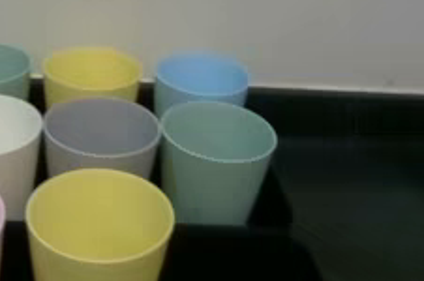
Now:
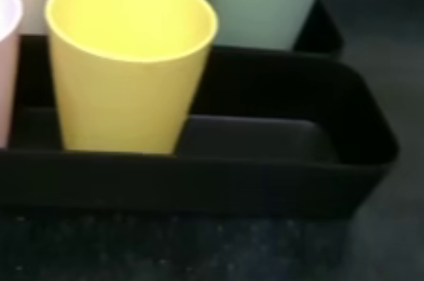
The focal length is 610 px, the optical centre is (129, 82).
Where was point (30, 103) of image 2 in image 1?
out of view
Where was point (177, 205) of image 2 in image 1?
out of view
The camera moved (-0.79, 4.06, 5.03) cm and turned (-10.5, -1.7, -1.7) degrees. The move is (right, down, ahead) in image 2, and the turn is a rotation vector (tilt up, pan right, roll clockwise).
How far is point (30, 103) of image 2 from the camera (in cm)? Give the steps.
In image 1: out of view, so can't triangulate
Estimated depth ≈ 34.6 cm
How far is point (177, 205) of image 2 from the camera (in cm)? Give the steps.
In image 1: out of view, so can't triangulate
Estimated depth ≈ 28.9 cm
